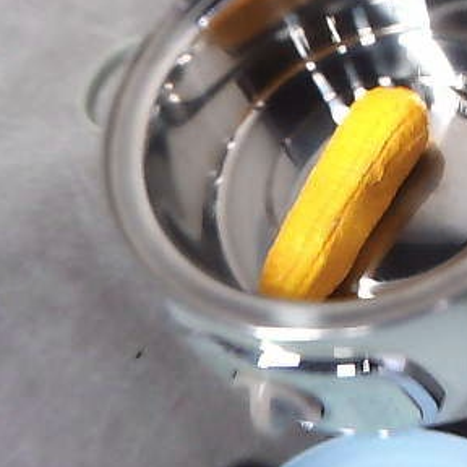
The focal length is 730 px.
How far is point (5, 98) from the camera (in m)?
0.64
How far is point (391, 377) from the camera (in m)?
0.27
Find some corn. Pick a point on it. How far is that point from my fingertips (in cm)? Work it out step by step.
Where the fingertips would meet: pixel (239, 276), depth ≈ 13.4 cm
Corn: pixel (380, 141), depth ≈ 34.9 cm
Ahead = object depth − fingertip depth = 34.9 − 13.4 = 21.5 cm
Right of the fingertips ≈ 6.7 cm
Down from the fingertips ≈ -2.3 cm
Distance = √(ahead² + right² + down²) = √(21.5² + 6.7² + (-2.3)²) = 22.6 cm
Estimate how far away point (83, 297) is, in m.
0.49
